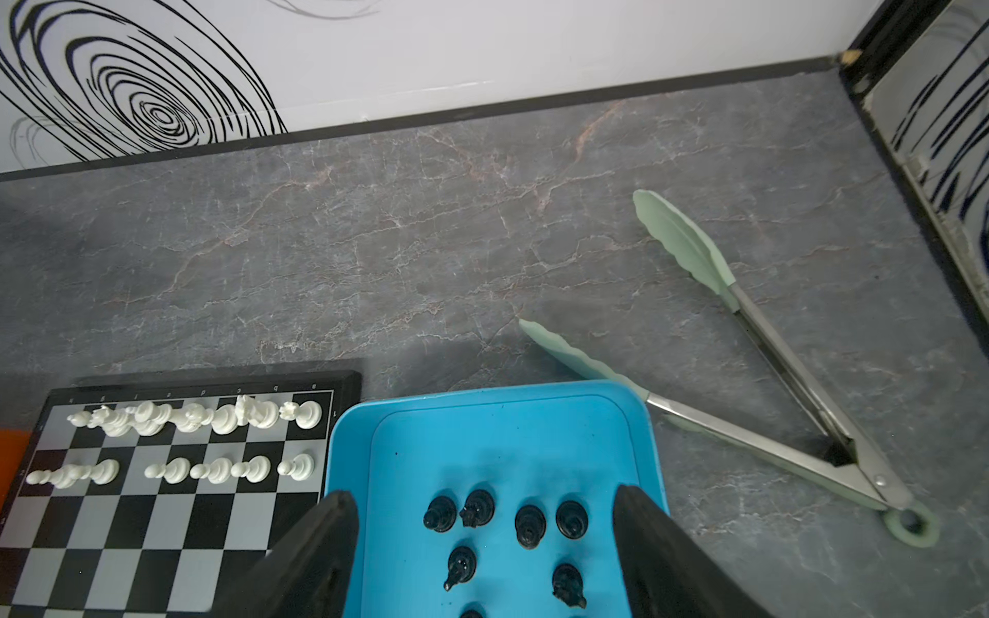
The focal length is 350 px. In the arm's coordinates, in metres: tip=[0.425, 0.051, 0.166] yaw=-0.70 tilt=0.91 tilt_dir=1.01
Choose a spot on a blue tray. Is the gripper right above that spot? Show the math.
Blue tray: pixel (547, 445)
Spot straight below the gripper: (519, 488)
Gap right in the picture ≈ 0.021 m
Gap up in the picture ≈ 0.025 m
Picture right, in the arm's axes = (cos(yaw), sin(yaw)) = (cos(-0.70), sin(-0.70)) = (0.765, -0.644)
Picture up, in the arm's axes = (-sin(yaw), cos(yaw)) = (0.644, 0.765)
Move = gap right × picture right + gap up × picture up = 0.021 × (0.765, -0.644) + 0.025 × (0.644, 0.765) = (0.032, 0.006) m
New position = tip + move = (0.425, 0.051) + (0.032, 0.006) = (0.457, 0.057) m
Length of the move = √(0.032² + 0.006²) = 0.033 m
Lined up (within 0.02 m)? 0.033 ≥ 0.02, so no
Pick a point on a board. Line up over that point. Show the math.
Board: pixel (135, 546)
Spot straight below the gripper: (519, 488)
Gap right in the picture ≈ -0.265 m
Gap up in the picture ≈ -0.033 m
Picture right, in the arm's axes = (cos(yaw), sin(yaw)) = (cos(-0.70), sin(-0.70)) = (0.765, -0.644)
Picture up, in the arm's axes = (-sin(yaw), cos(yaw)) = (0.644, 0.765)
Move = gap right × picture right + gap up × picture up = -0.265 × (0.765, -0.644) + (-0.033) × (0.644, 0.765) = (-0.224, 0.145) m
New position = tip + move = (0.425, 0.051) + (-0.224, 0.145) = (0.201, 0.196) m
Length of the move = √((-0.224)² + 0.145²) = 0.267 m
Lined up already (within 0.02 m)? 0.267 ≥ 0.02, so no
